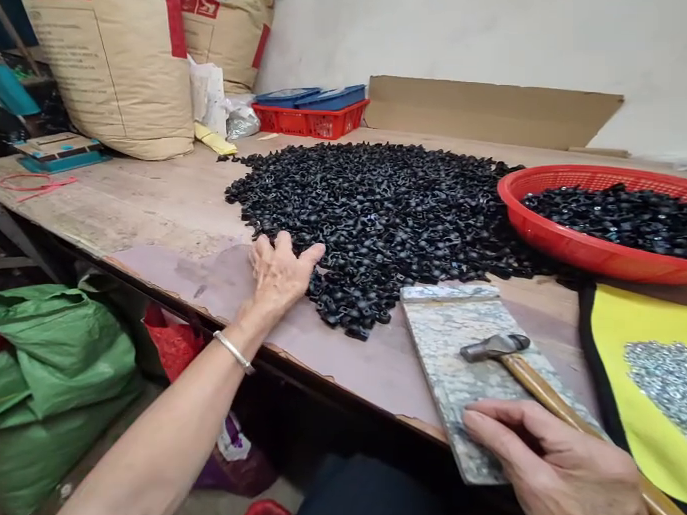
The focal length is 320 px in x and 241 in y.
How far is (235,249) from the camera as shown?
462mm

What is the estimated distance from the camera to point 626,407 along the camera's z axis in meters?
0.313

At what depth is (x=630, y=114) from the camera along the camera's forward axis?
0.801 m

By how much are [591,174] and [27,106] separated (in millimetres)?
1161

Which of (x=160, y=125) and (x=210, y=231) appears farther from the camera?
(x=160, y=125)

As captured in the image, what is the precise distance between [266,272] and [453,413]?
23.5cm

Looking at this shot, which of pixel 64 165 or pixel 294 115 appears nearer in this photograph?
pixel 64 165

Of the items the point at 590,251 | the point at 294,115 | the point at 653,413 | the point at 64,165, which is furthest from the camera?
the point at 294,115

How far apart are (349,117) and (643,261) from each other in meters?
0.835

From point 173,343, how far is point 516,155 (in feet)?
3.127

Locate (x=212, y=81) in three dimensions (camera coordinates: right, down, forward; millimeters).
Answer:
(-366, -647, 766)

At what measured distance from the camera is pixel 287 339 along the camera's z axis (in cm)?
34.8

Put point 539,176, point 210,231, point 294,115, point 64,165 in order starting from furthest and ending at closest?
point 294,115 > point 64,165 > point 539,176 > point 210,231

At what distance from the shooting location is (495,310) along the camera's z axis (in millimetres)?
389

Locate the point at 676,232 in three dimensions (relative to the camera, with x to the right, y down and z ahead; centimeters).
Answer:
(42.1, -4.8, 48.1)

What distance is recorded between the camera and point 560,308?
1.401ft

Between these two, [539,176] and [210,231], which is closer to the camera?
[210,231]

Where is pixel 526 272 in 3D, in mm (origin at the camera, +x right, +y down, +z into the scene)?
(233, 21, 465)

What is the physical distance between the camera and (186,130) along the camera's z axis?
77.4 centimetres

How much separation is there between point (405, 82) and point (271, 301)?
96.3cm

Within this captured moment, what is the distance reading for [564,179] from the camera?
0.574 metres

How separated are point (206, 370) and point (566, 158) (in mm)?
1015

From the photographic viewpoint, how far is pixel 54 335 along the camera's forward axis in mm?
553
